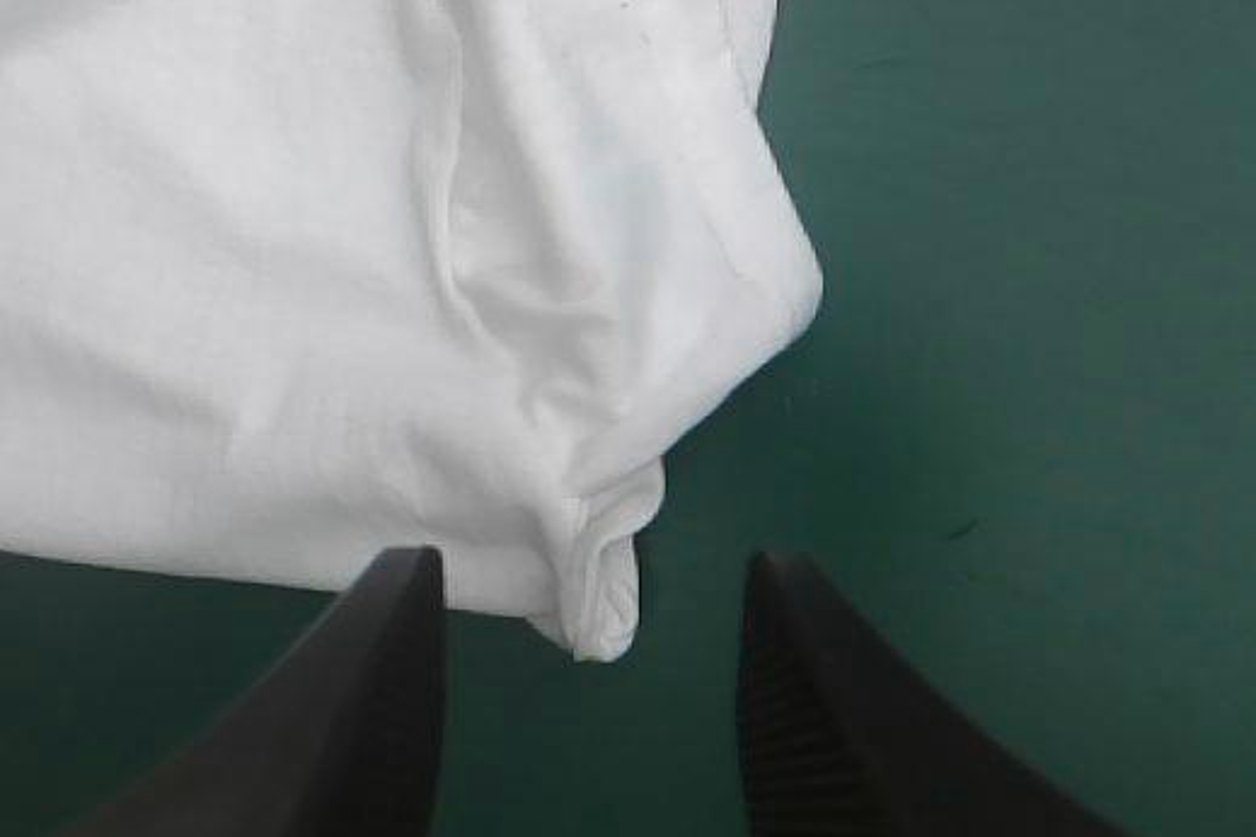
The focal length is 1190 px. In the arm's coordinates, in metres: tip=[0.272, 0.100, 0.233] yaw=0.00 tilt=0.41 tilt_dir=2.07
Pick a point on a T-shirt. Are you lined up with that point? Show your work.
T-shirt: pixel (606, 523)
Where the gripper would land: (718, 461)
Error right in the picture ≈ -0.021 m
Error up in the picture ≈ -0.011 m
Picture right, in the arm's axes = (cos(yaw), sin(yaw)) = (cos(0.00), sin(0.00)) = (1.000, 0.000)
Picture up, in the arm's axes = (-sin(yaw), cos(yaw)) = (0.000, 1.000)
Move = error right × picture right + error up × picture up = -0.021 × (1.000, 0.000) + (-0.011) × (0.000, 1.000) = (-0.021, -0.011) m
Target = tip + move = (0.272, 0.100) + (-0.021, -0.011) = (0.251, 0.089) m
Distance to move = √((-0.021)² + (-0.011)²) = 0.024 m
Lined up (within 0.02 m)? 0.024 ≥ 0.02, so no
